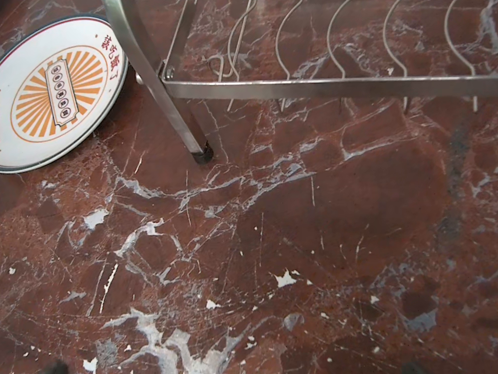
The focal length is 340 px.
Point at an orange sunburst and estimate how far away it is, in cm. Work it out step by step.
Position in the image: (33, 120)
Endpoints: (23, 139), (95, 48)
Apparent span = √((95 - 23)² + (139 - 48)²) = 116 px
True span ≈ 11.2 cm
Distance from the camera = focal length · true span / apparent span = 340 · 11.2 / 116 = 32.8 cm
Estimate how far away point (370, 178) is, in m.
0.226
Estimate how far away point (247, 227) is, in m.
0.235
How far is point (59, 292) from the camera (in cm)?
25.3
